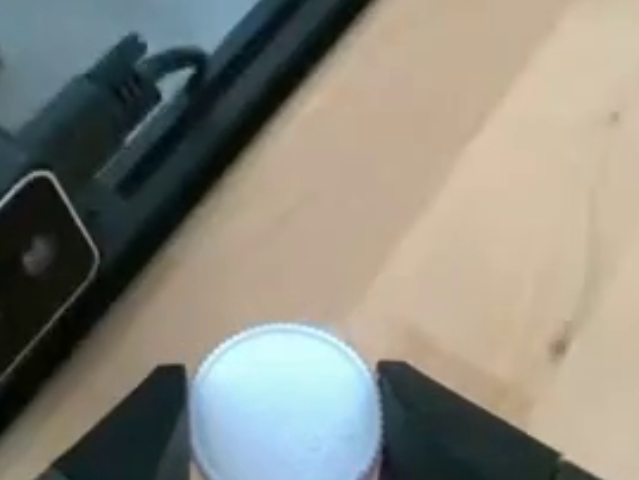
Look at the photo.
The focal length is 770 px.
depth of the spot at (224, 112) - 220 mm.
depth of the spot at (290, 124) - 222 mm.
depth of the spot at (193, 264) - 201 mm.
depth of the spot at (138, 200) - 202 mm.
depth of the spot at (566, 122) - 222 mm.
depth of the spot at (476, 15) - 240 mm.
